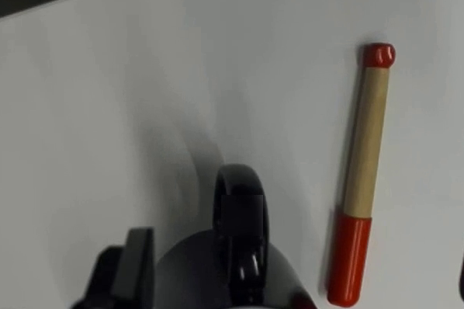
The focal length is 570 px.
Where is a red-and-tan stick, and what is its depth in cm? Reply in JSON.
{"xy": [354, 220], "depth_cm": 30.3}
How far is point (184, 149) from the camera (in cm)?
30.8
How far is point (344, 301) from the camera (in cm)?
30.8
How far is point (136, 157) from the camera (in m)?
0.309
